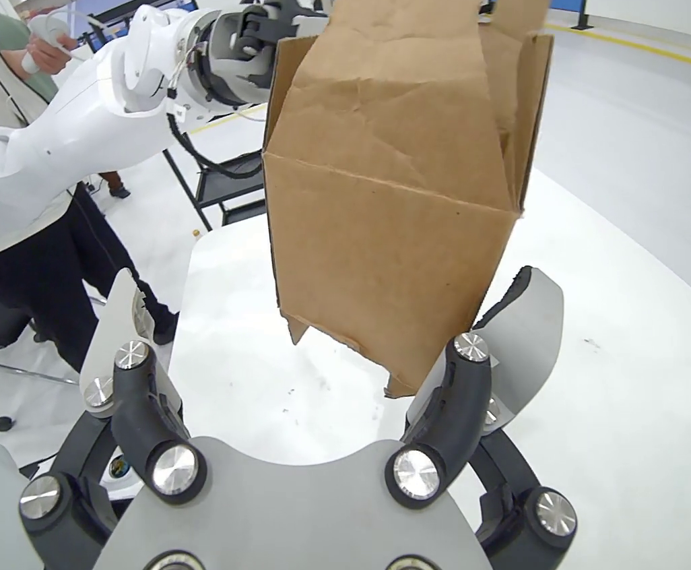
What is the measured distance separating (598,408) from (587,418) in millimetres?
14

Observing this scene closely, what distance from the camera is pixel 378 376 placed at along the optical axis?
13.97 inches

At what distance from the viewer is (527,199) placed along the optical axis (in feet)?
1.60

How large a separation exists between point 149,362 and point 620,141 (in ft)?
7.49

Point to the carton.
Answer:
(398, 172)

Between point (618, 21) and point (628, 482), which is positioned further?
point (618, 21)

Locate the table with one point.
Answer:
(604,283)

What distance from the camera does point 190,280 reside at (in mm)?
512

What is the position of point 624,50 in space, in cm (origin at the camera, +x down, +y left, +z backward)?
(-174.3, -212.1, -230.8)

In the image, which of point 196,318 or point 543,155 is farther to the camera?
point 543,155

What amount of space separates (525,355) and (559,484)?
0.26 meters

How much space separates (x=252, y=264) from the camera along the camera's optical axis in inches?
19.96

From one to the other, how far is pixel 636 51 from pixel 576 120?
1.19 meters

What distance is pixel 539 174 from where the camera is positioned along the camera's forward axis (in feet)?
1.71

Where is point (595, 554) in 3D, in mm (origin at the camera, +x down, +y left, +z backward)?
(190, -176, -241)

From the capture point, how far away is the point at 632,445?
0.914 ft

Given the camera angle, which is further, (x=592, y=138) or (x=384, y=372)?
(x=592, y=138)

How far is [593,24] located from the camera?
2.58 m

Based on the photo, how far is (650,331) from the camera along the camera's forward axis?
334 mm
